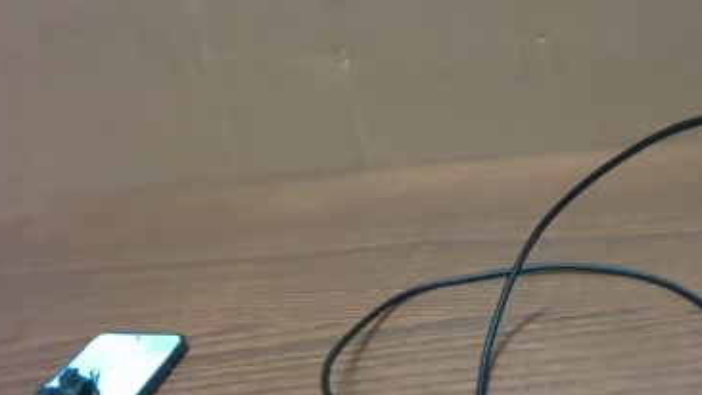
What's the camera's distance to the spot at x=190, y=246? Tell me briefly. The spot at x=190, y=246 has a depth from the camera of 23.4 in.
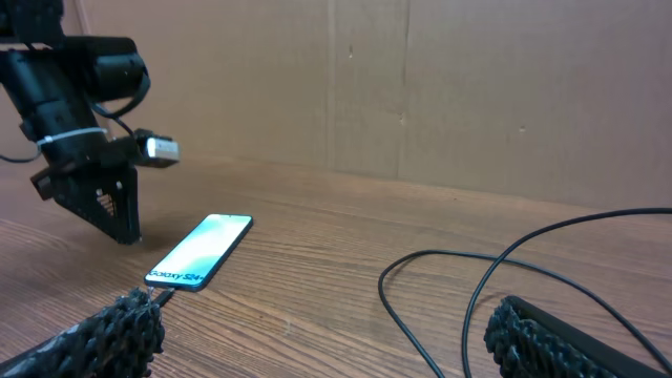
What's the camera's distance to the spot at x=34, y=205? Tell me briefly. The spot at x=34, y=205 has a depth from the camera of 23.6 in.
